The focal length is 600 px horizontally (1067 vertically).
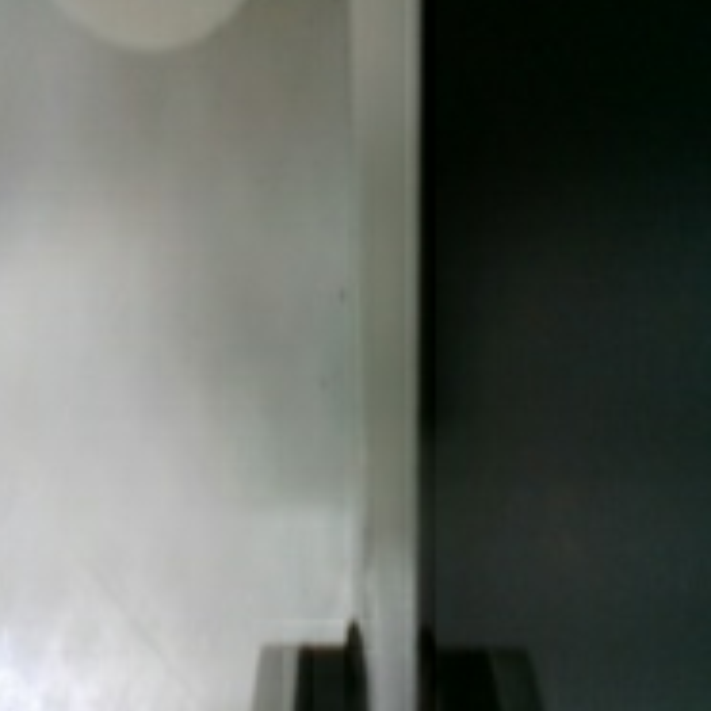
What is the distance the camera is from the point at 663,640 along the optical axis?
11.5 centimetres

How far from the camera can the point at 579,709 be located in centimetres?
11.7

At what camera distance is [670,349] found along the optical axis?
0.10m

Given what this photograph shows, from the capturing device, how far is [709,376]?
104 millimetres

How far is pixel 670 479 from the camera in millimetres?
108

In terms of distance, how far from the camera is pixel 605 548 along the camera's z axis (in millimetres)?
110

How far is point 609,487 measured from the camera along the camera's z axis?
0.353 feet
